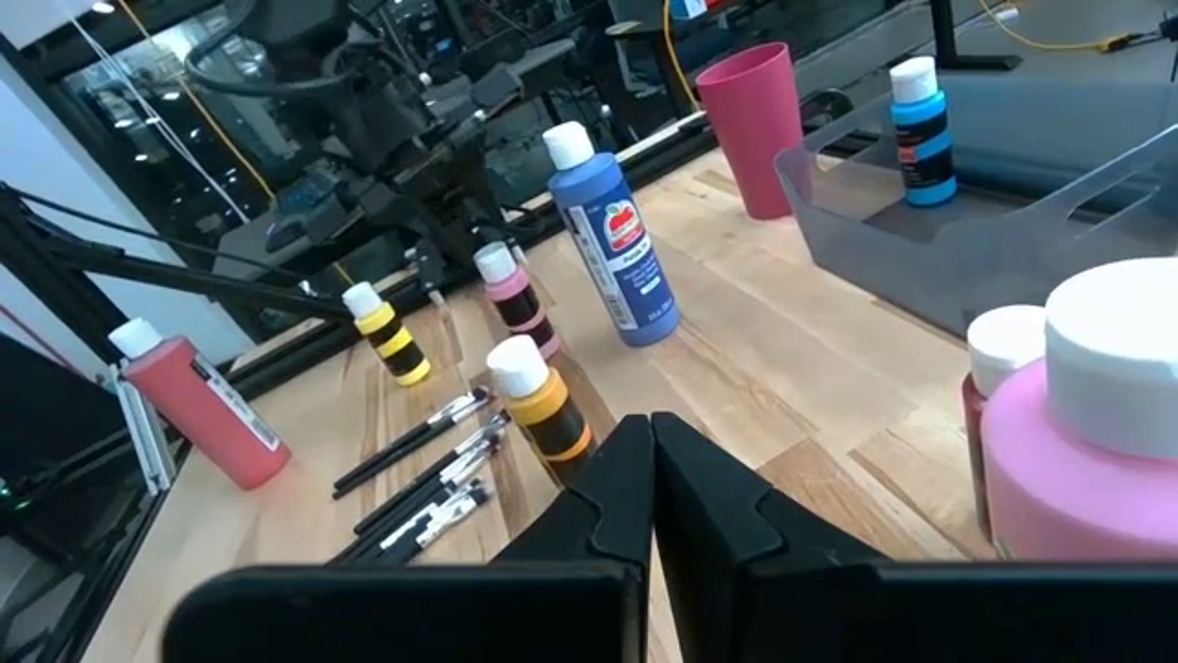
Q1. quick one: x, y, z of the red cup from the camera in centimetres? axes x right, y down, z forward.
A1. 11.2, -19.3, 46.1

